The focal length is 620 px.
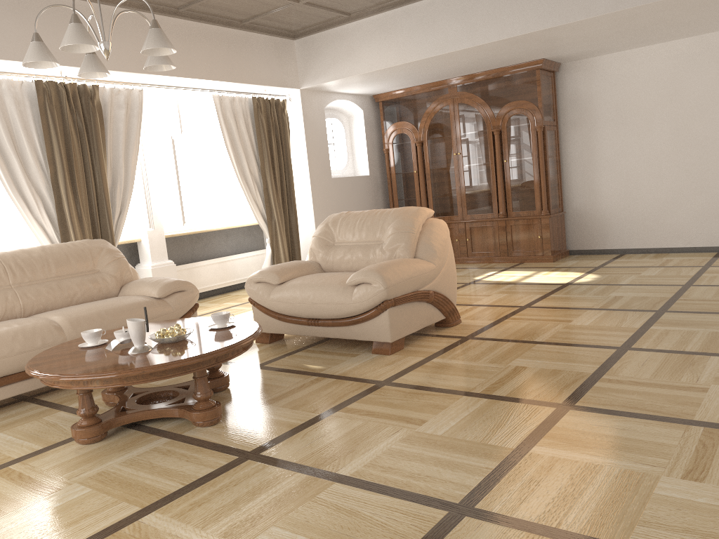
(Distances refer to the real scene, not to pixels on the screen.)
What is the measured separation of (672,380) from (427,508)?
1.62 m

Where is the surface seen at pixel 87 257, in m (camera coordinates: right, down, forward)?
(-2.02, -0.09, 4.62)

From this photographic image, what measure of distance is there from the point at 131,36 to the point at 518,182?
4.45 metres

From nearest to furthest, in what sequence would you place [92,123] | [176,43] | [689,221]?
1. [92,123]
2. [176,43]
3. [689,221]

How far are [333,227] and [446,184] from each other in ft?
11.2

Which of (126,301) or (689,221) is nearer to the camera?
(126,301)

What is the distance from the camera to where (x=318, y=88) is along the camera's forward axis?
24.3 feet

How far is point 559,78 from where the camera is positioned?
746cm

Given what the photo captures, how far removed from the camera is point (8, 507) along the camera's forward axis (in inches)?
93.5

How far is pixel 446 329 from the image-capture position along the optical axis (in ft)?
14.8

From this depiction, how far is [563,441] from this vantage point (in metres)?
2.45

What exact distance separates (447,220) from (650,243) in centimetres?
240

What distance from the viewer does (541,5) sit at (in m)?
5.50

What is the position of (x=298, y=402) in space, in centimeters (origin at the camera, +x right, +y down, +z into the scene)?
(-32, 69, 324)

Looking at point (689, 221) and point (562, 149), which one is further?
point (562, 149)

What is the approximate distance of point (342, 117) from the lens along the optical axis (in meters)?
8.31

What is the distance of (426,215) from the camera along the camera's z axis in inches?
181

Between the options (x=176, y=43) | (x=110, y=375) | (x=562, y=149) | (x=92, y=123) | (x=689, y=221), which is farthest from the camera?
(x=562, y=149)

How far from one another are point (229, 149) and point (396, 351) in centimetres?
361

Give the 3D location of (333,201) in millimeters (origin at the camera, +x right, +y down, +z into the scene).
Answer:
(-328, -845, 7767)

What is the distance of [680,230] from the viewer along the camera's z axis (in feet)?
22.8

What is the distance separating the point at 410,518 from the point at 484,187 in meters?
6.11

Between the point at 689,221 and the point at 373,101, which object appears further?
the point at 373,101
